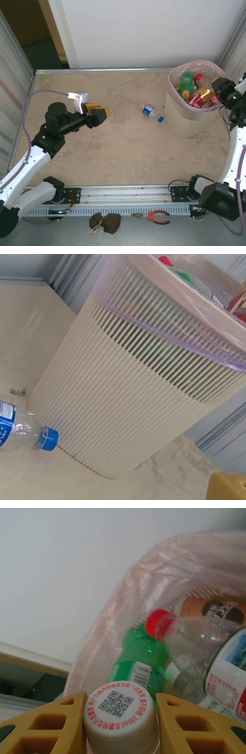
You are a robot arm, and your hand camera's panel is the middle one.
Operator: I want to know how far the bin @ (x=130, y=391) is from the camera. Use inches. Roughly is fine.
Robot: 17 in.
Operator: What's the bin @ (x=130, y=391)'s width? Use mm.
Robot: Probably around 205 mm.
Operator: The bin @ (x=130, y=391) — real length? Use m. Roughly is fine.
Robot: About 0.37 m, I think.
